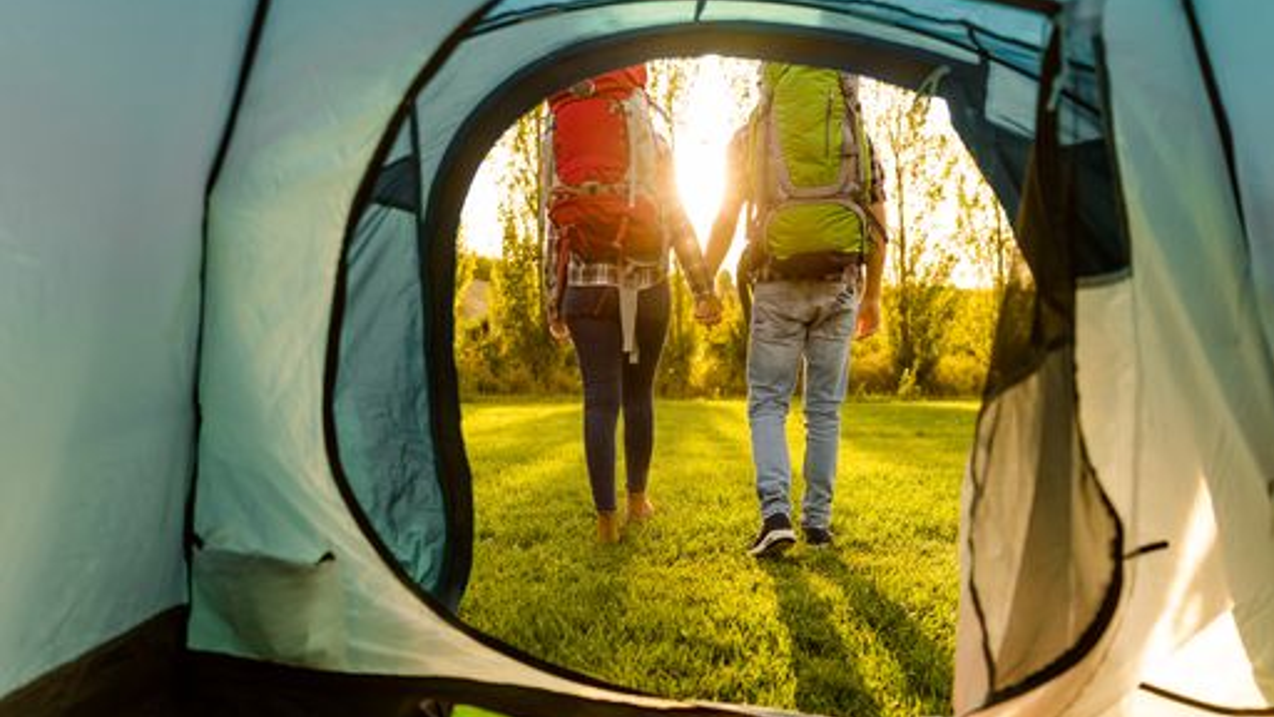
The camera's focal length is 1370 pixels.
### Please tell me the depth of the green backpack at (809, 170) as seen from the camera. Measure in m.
That's 4.94 metres.

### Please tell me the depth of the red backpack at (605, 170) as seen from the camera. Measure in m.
That's 4.94 metres.

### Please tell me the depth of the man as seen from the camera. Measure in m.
That's 4.98 metres.

